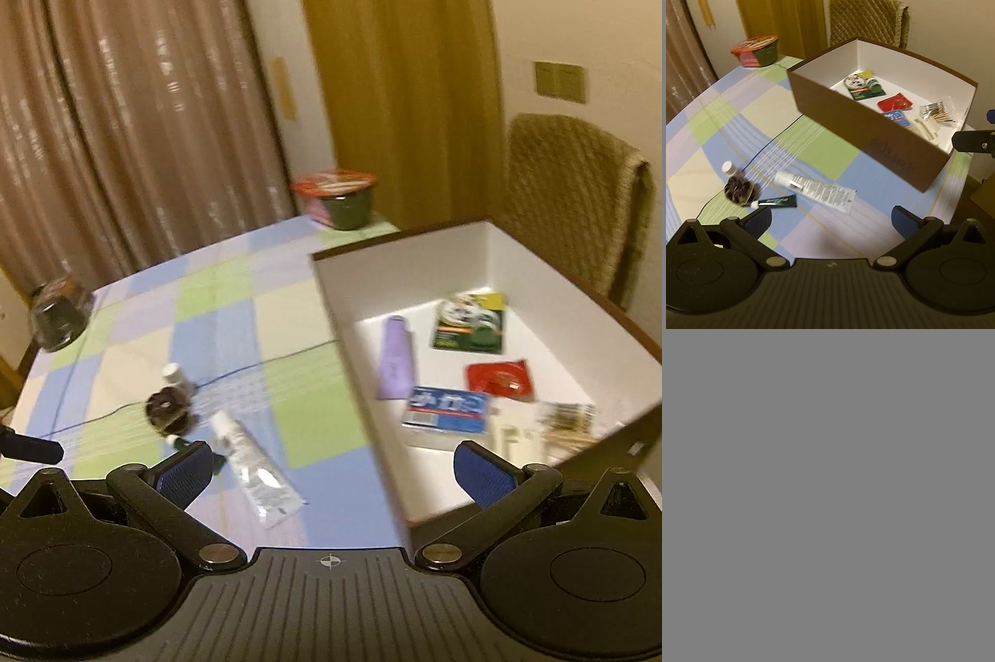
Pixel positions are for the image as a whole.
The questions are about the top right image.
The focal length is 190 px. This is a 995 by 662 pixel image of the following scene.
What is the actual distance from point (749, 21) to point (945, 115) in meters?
0.805

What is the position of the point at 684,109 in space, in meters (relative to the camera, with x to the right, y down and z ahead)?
(-0.552, -0.204, 0.534)

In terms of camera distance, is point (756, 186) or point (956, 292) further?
point (756, 186)

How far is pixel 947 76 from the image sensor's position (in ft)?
1.083

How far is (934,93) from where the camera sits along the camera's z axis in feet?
1.284

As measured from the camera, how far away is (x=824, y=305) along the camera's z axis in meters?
0.040

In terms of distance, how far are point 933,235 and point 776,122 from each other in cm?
42.6

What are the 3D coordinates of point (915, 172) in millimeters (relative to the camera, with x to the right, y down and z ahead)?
(136, 13, 280)

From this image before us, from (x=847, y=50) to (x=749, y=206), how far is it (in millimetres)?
448

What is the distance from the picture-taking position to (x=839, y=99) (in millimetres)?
295

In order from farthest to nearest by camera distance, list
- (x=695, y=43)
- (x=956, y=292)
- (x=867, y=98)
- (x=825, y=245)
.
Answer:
(x=695, y=43) → (x=867, y=98) → (x=825, y=245) → (x=956, y=292)

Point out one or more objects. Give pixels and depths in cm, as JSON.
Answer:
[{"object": "brown box", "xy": [861, 126], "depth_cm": 30.6}, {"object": "green card", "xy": [864, 86], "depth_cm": 47.1}, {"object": "red-lidded bowl", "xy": [757, 51], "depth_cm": 52.4}, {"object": "dark scrunchie", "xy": [739, 190], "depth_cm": 30.5}, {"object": "small white-capped bottle", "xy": [728, 168], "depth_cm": 32.3}, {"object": "red packet", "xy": [895, 102], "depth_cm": 39.4}]

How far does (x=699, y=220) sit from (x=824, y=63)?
0.456 metres

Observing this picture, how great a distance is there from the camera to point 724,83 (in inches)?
22.85

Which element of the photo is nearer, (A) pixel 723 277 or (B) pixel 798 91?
(A) pixel 723 277

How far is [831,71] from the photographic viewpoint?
0.449 m

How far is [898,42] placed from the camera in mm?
669

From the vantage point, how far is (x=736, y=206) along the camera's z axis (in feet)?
1.074
